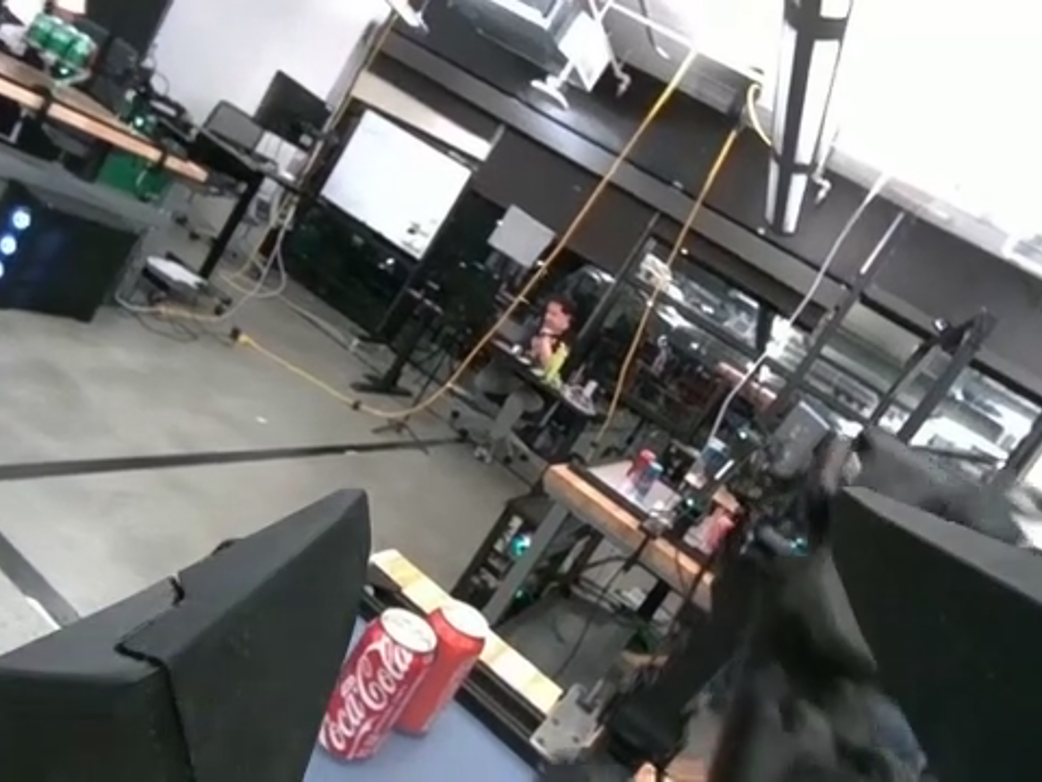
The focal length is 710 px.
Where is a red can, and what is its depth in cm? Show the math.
Position in the image: (459, 622)
Edges: (417, 732), (467, 607)
Size in pixels = √((467 - 417)² + (732 - 607)²) = 135 px
Real size ≈ 12.8 cm
Depth = focal length × real size / size in pixels = 710 × 12.8 / 135 = 67.3 cm
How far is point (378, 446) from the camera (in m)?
4.200
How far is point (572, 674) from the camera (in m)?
2.546
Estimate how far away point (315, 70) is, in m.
4.930
